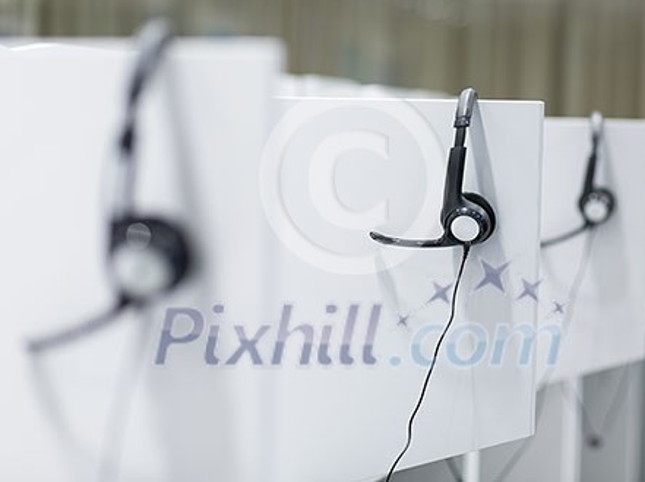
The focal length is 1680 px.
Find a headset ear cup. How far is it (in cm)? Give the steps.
Location: (148, 253)
Endpoints: (129, 216), (164, 291)
Size in pixels = sqrt((164 - 129)^2 + (291 - 216)^2) = 83 px
Physical size: about 5.4 cm
Depth = focal length * physical size / size in pixels = 1680 * 5.4 / 83 = 109.3 cm
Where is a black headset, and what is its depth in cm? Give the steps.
Location: (130, 231)
Endpoints: (119, 316), (160, 21)
Size in pixels = sqrt((160 - 119)^2 + (316 - 21)^2) = 298 px
Physical size: about 19.6 cm
Depth = focal length * physical size / size in pixels = 1680 * 19.6 / 298 = 110.5 cm
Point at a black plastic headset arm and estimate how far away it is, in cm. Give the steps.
Location: (135, 91)
Endpoints: (116, 219), (155, 19)
Size in pixels = sqrt((155 - 116)^2 + (219 - 19)^2) = 204 px
Physical size: about 13.3 cm
Depth = focal length * physical size / size in pixels = 1680 * 13.3 / 204 = 109.5 cm
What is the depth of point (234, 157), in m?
1.119
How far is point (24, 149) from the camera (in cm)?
112.6
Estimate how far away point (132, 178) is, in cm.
110.4
